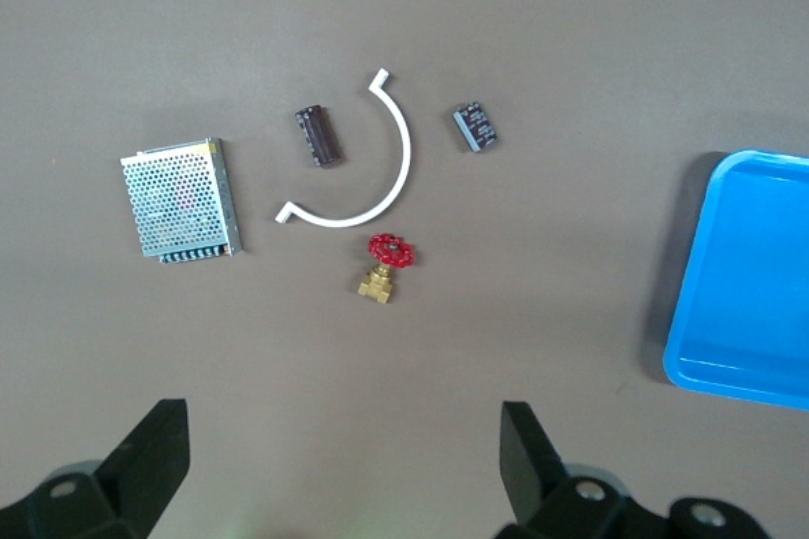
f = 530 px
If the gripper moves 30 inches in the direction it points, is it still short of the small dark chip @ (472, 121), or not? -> no
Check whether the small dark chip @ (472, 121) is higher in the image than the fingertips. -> yes
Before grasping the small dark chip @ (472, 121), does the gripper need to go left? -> no
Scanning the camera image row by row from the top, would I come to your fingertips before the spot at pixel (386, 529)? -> yes
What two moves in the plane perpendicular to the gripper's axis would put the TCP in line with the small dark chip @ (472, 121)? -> 4.2 inches right, 5.5 inches up
